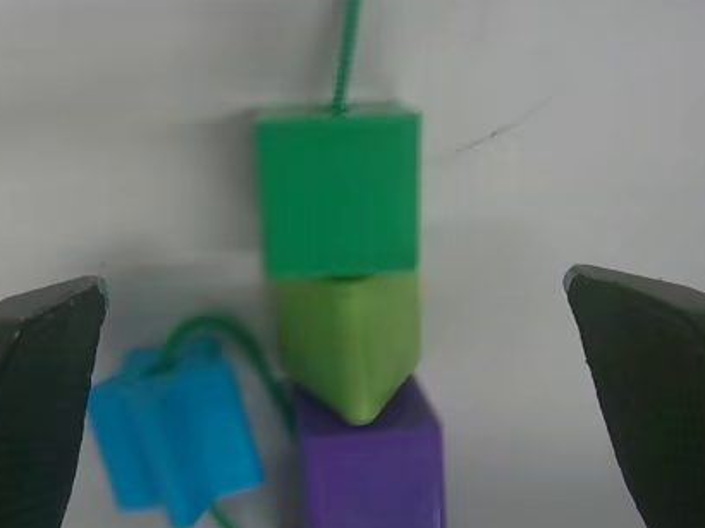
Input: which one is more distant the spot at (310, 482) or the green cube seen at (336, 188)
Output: The spot at (310, 482).
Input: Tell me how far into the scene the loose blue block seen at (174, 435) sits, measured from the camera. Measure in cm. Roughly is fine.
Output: 13 centimeters.
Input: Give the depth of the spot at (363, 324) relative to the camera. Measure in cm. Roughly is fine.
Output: 12 centimeters.
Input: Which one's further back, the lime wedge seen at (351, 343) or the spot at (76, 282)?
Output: The lime wedge seen at (351, 343).
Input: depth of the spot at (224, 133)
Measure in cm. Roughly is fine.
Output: 14 centimeters.
